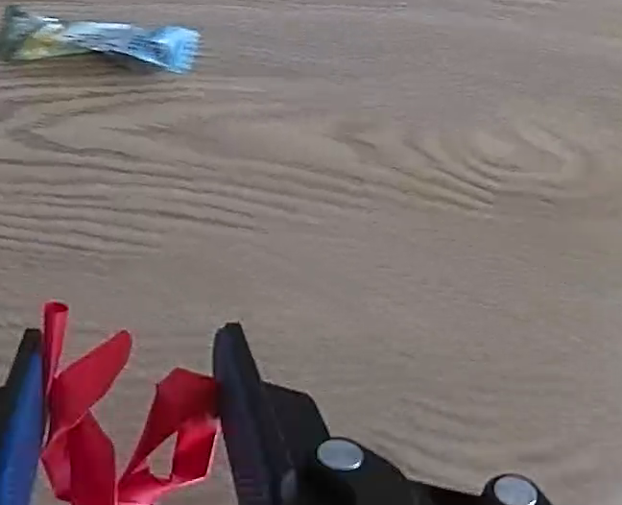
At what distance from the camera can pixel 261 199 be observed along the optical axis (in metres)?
0.23

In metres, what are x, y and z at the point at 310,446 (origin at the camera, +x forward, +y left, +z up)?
(0.086, -0.001, -0.029)

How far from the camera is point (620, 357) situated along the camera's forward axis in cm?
21.3

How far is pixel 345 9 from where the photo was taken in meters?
0.31

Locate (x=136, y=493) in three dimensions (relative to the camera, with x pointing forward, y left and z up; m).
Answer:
(0.107, 0.032, -0.049)

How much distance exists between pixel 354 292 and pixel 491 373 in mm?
59

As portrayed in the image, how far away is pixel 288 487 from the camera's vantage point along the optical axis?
0.08 metres

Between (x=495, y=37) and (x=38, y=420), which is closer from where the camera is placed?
(x=38, y=420)

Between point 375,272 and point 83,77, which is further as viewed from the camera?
point 83,77

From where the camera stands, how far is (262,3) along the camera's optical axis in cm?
30.1

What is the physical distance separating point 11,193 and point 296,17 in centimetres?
17.3

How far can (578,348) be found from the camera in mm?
212

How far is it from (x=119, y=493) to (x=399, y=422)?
0.352 feet

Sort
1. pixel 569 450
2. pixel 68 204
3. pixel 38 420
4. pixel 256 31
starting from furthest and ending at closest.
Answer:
pixel 256 31
pixel 68 204
pixel 569 450
pixel 38 420

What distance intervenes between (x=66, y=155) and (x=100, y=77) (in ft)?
0.17

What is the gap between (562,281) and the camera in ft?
0.75

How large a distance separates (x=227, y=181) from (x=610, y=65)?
250 millimetres

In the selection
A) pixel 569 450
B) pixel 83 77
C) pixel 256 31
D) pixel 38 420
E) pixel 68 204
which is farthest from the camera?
pixel 256 31

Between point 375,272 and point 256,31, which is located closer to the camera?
point 375,272

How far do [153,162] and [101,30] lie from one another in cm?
7.7

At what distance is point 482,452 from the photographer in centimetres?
18.7

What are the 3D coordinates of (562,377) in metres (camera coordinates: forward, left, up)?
(0.205, -0.097, -0.047)

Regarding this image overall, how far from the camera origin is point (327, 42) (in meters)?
0.29
